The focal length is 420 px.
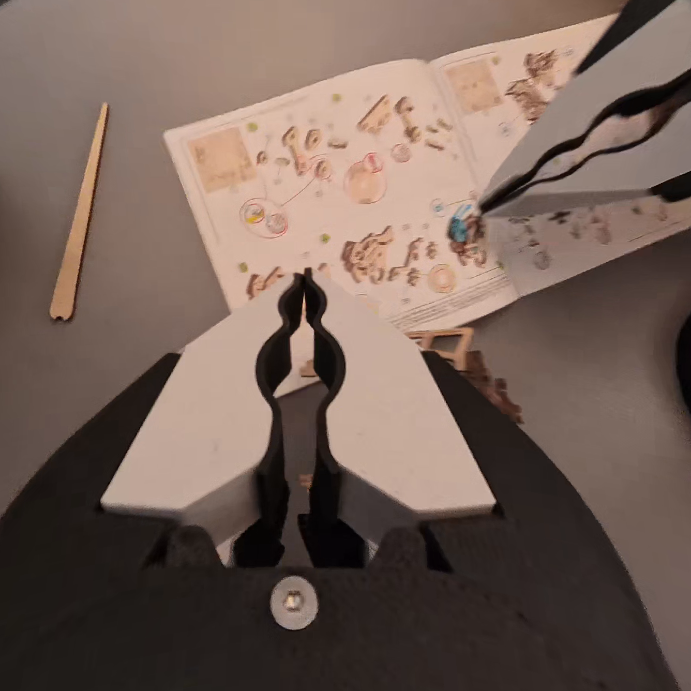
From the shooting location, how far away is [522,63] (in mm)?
244

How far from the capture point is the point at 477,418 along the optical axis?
83 millimetres

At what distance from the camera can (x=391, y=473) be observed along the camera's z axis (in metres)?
0.072

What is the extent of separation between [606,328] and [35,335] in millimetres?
300

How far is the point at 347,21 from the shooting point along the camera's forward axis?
0.215 meters

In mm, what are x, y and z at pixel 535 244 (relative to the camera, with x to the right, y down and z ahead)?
(106, -58, 244)

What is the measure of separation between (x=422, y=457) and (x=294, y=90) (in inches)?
7.76

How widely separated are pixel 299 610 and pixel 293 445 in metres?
0.152

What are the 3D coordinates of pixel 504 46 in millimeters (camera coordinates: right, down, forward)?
(92, -176, 240)

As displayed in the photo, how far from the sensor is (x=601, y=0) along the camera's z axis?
10.30 inches

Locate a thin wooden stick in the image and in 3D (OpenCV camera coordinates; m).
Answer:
(78, 211), at (-0.122, -0.061, 0.175)

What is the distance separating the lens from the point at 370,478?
0.071m

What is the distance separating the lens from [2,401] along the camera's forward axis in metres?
0.170

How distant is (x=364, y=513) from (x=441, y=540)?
0.045 feet

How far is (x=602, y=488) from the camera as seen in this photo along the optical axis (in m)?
0.253
